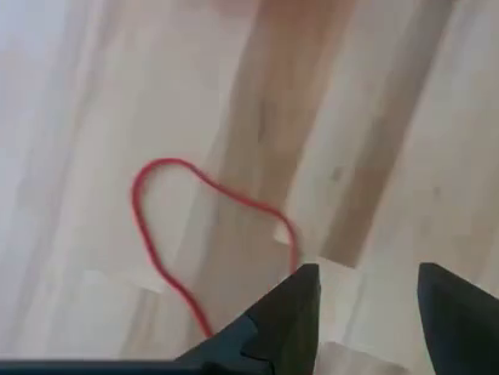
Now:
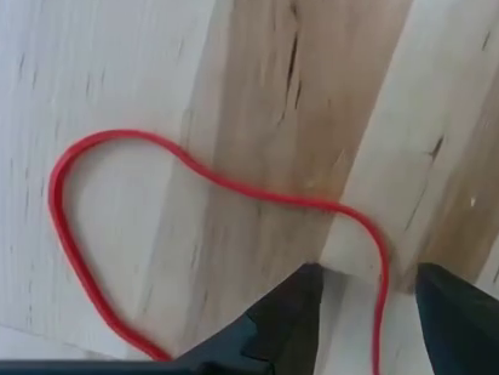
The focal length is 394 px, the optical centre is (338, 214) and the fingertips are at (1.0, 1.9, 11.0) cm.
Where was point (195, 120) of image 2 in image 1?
[211, 159]
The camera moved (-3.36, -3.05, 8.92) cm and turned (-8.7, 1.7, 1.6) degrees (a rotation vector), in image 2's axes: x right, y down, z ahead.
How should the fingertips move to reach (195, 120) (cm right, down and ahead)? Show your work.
Same point in image 1: (211, 159)
Lens distortion: small, but the shift is too small to rely on once the turn is undone
Estimated depth ≈ 9.8 cm
Right of the camera = (x − centre x) × depth ÷ focal length = (195 − 338) × 9.8 ÷ 394 = -3.6 cm
Down from the camera = (y − centre y) × depth ÷ focal length = (120 − 214) × 9.8 ÷ 394 = -2.3 cm
From the fingertips = (right, down, depth) − fingertips = (-3.6, -2.3, 9.8) − (1.0, 1.9, 11.0) = (-4.6, -4.2, -1.2) cm
Between the fingers? no
